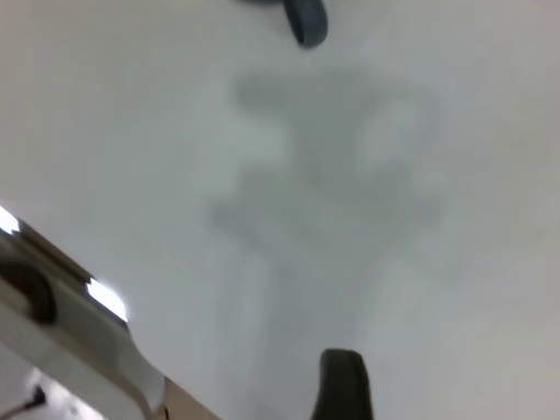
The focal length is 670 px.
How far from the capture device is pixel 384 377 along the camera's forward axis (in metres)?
0.52

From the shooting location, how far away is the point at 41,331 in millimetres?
779

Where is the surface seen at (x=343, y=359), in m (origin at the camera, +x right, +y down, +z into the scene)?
(0.011, 0.026, 0.118)

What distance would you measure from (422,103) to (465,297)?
0.15 m

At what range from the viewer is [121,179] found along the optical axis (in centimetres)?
48.3

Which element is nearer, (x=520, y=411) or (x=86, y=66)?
(x=86, y=66)

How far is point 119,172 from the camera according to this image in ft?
1.58

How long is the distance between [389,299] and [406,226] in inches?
2.24

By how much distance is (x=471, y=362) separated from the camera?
20.56 inches

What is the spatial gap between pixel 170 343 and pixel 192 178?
12.6 centimetres

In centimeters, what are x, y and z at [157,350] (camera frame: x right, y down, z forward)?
(-9.2, 10.5, 50.1)

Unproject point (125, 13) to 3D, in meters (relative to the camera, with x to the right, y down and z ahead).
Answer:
(-0.108, -0.137, 0.468)

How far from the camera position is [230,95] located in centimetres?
48.2

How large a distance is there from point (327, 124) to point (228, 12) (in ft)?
0.35

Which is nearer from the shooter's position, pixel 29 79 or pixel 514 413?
pixel 29 79

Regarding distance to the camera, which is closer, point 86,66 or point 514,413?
point 86,66

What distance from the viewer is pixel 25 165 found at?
477mm

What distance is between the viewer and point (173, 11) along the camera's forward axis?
47.1 centimetres

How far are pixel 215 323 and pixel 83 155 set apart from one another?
157 millimetres

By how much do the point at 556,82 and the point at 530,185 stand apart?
0.08 meters

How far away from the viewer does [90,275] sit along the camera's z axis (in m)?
0.49
